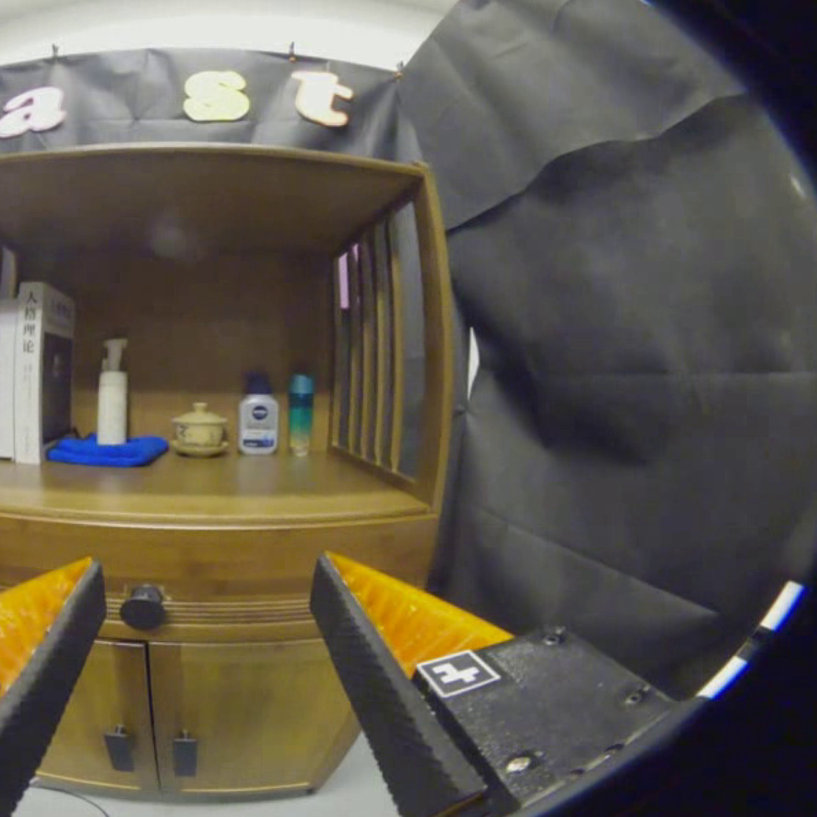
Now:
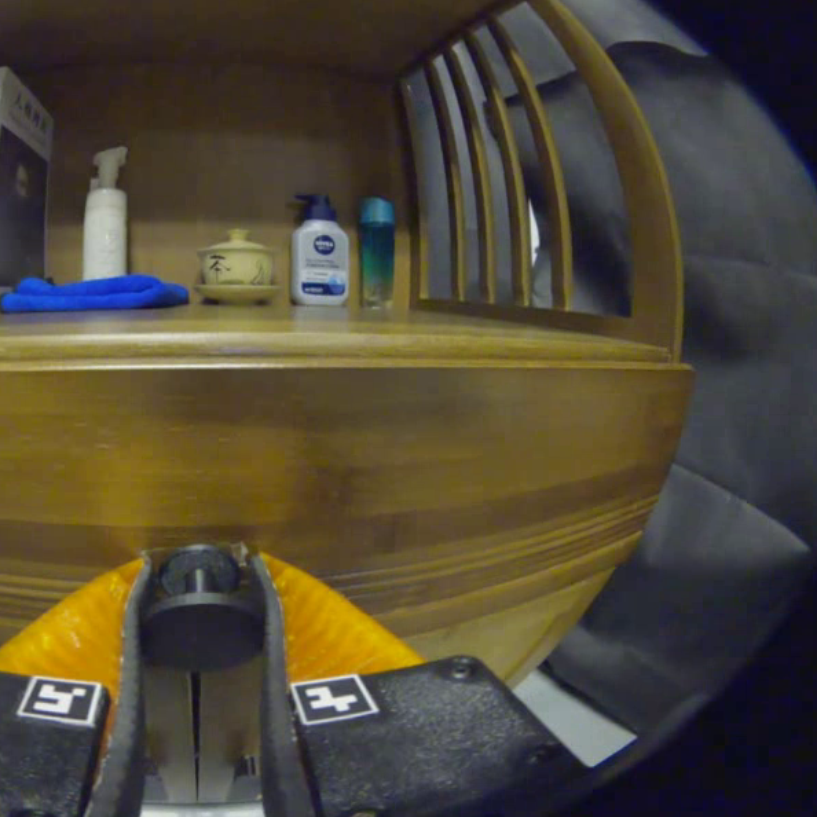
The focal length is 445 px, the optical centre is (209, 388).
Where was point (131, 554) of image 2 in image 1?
[117, 588]
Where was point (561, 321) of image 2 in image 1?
[387, 478]
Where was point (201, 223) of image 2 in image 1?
[178, 392]
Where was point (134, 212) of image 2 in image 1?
[132, 387]
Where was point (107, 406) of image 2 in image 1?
[111, 538]
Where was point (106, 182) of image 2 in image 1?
[113, 364]
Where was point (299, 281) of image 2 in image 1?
[241, 438]
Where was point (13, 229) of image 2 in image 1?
[51, 398]
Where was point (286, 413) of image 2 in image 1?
[171, 543]
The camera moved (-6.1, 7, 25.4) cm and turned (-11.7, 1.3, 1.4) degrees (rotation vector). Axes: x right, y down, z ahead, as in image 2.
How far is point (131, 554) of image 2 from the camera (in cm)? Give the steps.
Match in image 1: (117, 588)
Lens distortion: too large to triangulate
Depth by eye ≈ 14.0 cm
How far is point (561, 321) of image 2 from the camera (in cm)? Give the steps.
Match in image 1: (387, 478)
Lens distortion: too large to triangulate
Depth by eye ≈ 23.8 cm
